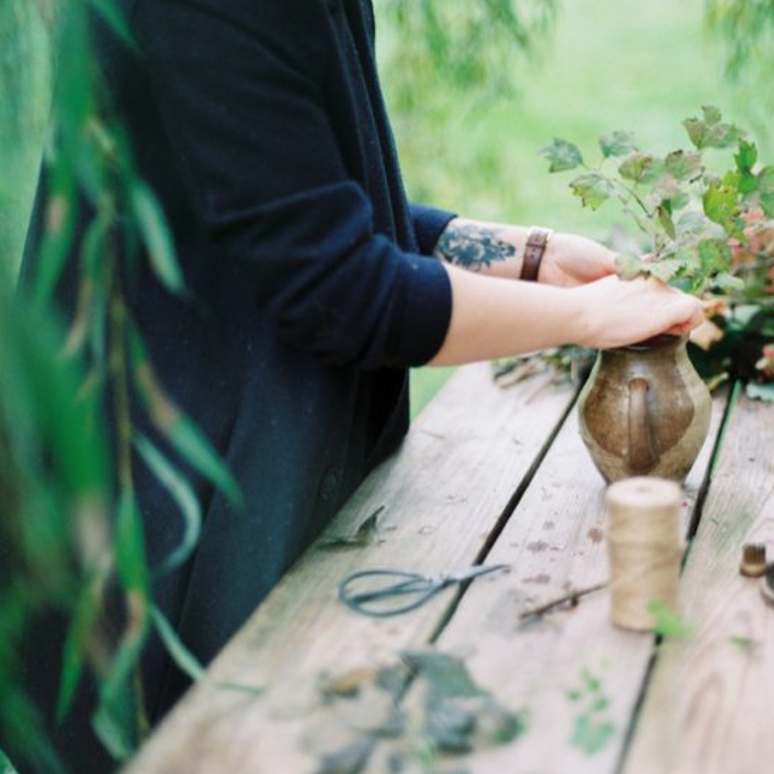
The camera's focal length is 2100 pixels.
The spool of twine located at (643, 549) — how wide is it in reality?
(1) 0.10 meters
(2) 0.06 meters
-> (2)
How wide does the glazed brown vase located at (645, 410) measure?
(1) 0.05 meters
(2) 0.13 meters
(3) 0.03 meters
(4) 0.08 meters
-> (2)
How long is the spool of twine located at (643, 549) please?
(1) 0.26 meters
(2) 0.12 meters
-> (2)
